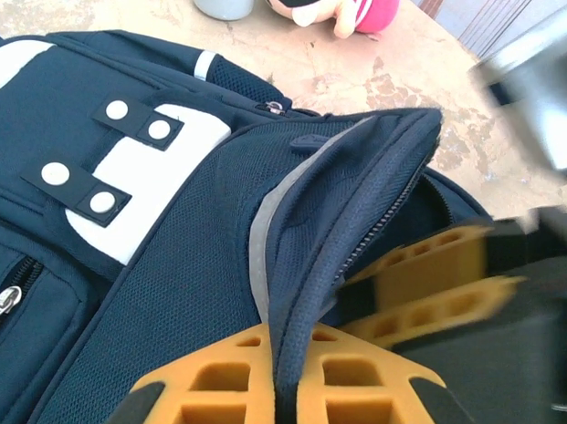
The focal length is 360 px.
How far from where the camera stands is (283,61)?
16.06 inches

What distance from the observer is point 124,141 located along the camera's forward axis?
228 mm

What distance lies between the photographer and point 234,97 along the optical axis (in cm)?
26.0

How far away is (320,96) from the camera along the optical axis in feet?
1.30

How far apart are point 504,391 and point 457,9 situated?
25.20 inches

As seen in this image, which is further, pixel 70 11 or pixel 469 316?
pixel 70 11

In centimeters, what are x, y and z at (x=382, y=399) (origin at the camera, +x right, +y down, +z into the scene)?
(1.6, 3.1, 5.9)

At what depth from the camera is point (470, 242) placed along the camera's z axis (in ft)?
0.44

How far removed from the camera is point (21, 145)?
0.22 metres

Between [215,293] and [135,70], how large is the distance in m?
0.18

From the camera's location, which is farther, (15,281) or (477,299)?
(15,281)

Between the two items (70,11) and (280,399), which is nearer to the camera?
(280,399)

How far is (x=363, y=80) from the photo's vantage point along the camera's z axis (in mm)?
426

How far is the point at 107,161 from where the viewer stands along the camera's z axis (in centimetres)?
22.1

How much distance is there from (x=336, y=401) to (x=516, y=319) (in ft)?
0.15

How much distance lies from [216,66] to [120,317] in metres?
0.21

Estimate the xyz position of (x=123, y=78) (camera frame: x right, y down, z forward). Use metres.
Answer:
(-0.115, -0.096, 0.251)

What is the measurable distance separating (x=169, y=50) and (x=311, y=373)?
0.959ft

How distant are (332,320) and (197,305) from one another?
60 millimetres

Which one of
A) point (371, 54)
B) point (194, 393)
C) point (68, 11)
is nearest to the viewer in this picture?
point (194, 393)

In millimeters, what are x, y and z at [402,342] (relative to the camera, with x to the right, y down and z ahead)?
(31, 34, 92)

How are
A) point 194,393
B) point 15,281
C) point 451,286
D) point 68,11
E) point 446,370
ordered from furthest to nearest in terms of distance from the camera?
point 68,11, point 15,281, point 451,286, point 446,370, point 194,393

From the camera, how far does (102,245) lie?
198mm
